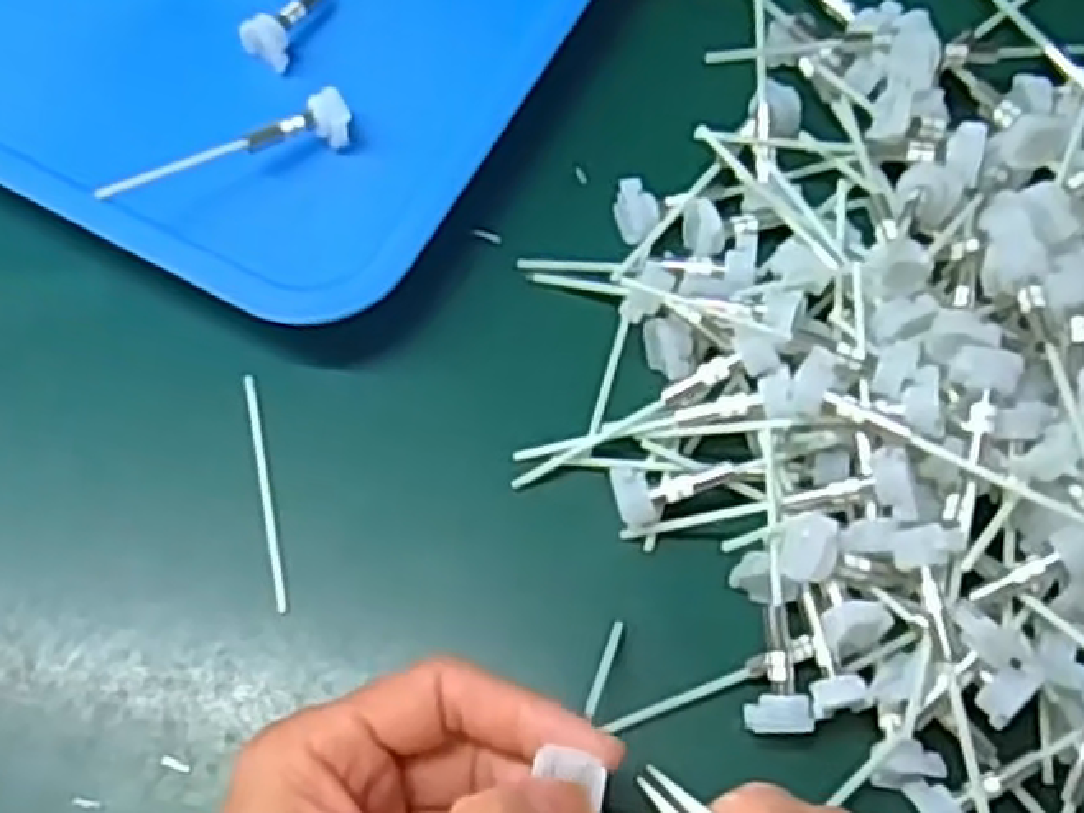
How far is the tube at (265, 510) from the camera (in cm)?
37.6
